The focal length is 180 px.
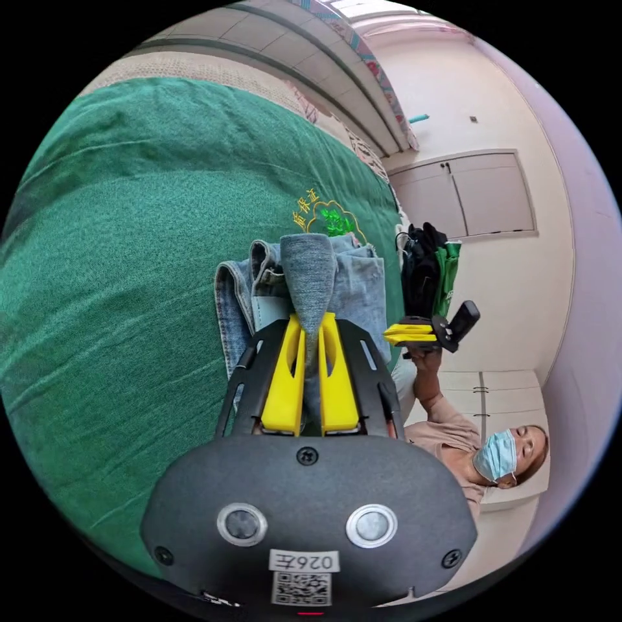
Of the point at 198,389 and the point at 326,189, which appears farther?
the point at 326,189

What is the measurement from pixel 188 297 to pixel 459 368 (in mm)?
3340

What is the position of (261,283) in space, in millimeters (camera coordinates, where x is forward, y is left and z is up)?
(157, 46, 30)

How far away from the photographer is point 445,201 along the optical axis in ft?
5.324

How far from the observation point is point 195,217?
152 millimetres

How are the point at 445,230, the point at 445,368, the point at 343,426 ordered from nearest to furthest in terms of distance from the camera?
the point at 343,426, the point at 445,230, the point at 445,368

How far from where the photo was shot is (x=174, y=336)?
13.8 cm

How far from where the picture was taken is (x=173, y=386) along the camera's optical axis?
132mm

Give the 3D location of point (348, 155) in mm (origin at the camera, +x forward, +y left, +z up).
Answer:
(422, -109, 493)

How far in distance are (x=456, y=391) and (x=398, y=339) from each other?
3.180 metres

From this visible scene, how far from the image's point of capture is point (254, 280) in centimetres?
16.6

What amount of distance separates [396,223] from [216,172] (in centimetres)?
92.7

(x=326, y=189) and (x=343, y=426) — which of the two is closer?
(x=343, y=426)

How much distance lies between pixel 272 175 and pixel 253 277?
193 mm

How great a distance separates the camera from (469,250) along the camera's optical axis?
5.642 feet

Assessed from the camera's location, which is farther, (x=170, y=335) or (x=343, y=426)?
(x=170, y=335)

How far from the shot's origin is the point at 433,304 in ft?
2.463

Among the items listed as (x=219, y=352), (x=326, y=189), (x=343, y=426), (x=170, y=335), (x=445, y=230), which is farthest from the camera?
(x=445, y=230)

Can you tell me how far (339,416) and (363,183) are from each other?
0.672 meters

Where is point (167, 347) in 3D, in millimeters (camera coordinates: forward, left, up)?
(132, 131, -27)

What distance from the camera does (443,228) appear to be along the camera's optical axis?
5.919ft

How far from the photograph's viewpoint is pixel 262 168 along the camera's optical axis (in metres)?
0.215

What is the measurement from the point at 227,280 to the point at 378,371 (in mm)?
154
